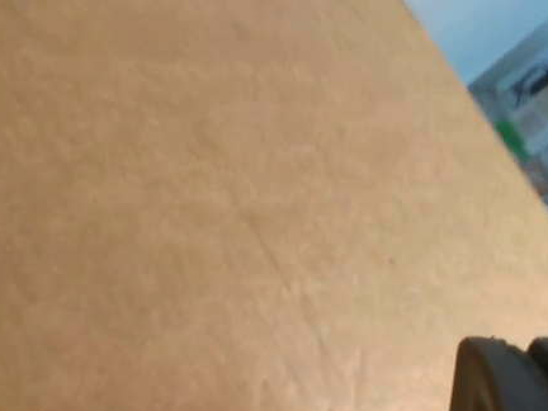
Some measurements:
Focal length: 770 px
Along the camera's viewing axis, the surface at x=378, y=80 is 279 millimeters out.
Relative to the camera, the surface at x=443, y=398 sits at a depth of 195 millimeters.
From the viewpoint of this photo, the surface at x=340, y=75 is 261 millimeters away.
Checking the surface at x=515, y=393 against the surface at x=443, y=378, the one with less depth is the surface at x=515, y=393.
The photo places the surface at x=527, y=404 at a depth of 97 millimeters.
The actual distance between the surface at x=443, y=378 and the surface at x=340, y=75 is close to 109 millimeters.
